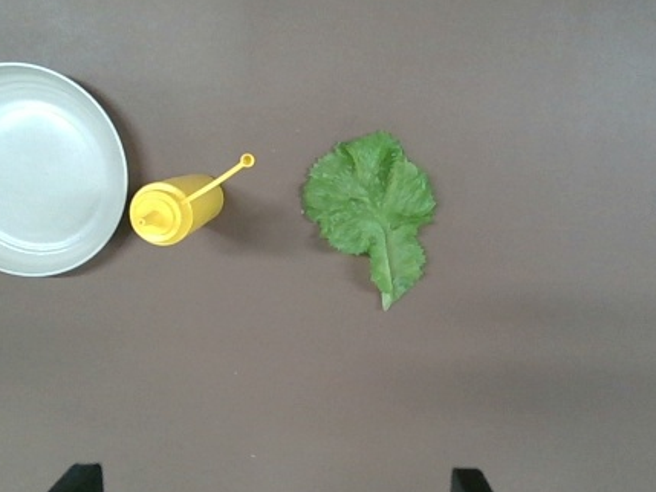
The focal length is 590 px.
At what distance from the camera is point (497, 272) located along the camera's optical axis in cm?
59.3

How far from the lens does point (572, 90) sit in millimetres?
562

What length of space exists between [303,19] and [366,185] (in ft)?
0.535

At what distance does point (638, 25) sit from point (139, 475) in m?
0.675

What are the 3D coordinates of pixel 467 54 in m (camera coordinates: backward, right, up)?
(-0.556, 0.129, 0.178)

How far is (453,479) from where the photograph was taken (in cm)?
14.4

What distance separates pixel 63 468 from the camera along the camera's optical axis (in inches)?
24.86

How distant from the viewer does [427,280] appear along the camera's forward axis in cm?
59.5

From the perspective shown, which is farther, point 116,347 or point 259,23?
point 116,347

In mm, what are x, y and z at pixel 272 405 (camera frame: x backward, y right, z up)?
(-618, -58, -169)

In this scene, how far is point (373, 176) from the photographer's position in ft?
1.852

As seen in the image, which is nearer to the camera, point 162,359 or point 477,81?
point 477,81

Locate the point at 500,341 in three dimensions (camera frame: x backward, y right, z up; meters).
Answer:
(-0.606, 0.177, -0.098)

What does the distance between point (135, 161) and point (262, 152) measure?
0.405 feet

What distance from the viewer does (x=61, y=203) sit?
0.575 metres

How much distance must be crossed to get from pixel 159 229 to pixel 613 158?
0.429 m

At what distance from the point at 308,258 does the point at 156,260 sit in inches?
5.96

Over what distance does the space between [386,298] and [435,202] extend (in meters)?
0.105

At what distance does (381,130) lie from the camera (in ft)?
1.864

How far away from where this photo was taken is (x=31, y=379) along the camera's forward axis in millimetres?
613

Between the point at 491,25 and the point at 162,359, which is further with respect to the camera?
the point at 162,359
